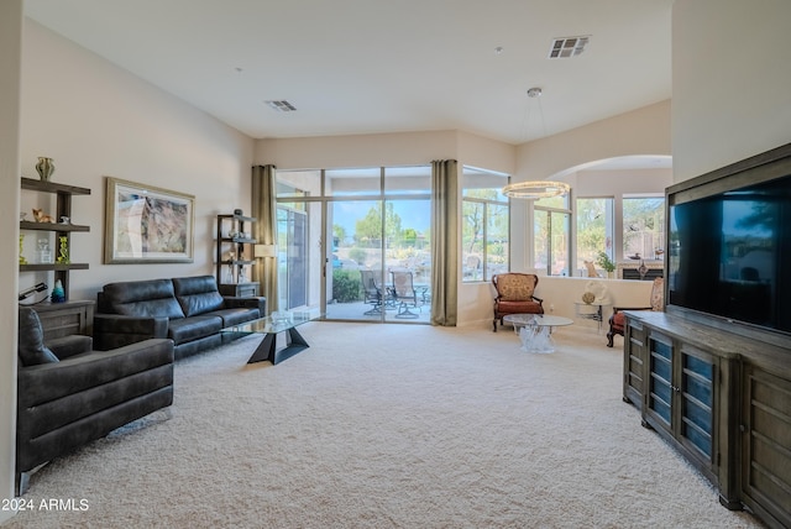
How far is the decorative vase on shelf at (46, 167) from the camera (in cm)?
352.9
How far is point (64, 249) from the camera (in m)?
3.773
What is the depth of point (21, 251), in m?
3.506
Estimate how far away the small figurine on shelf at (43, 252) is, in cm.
369.5
